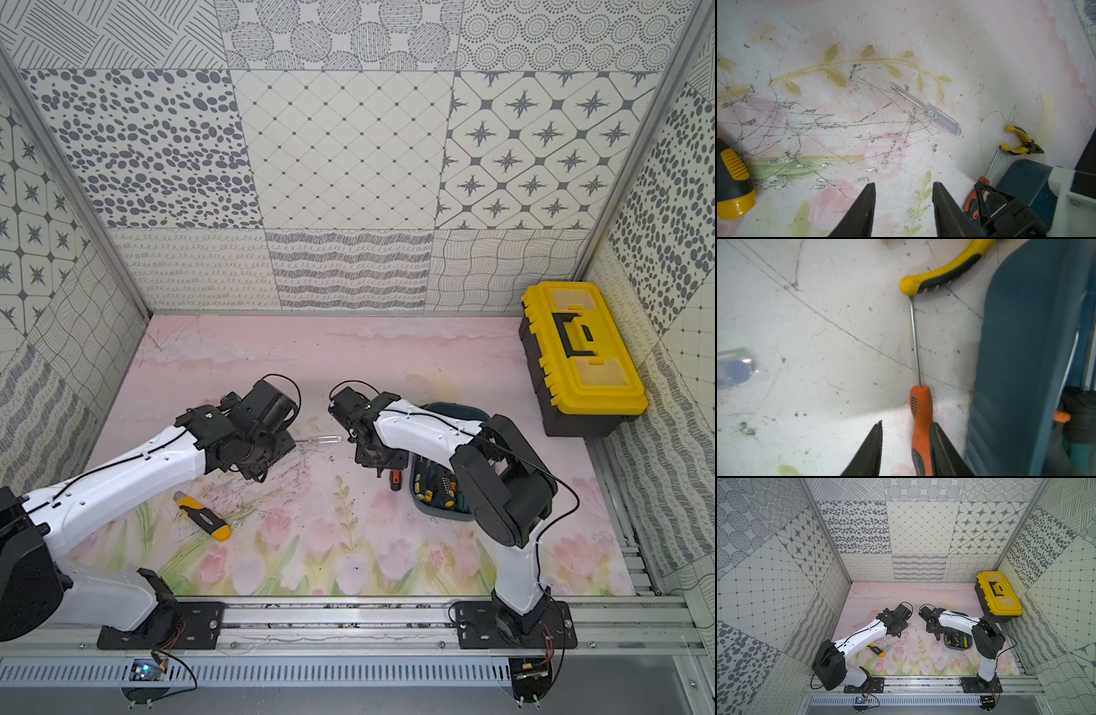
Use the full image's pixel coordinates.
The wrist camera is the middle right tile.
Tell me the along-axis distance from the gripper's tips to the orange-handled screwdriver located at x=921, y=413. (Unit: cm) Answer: 1.7cm
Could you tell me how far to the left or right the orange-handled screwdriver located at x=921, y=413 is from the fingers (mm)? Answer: right 13mm
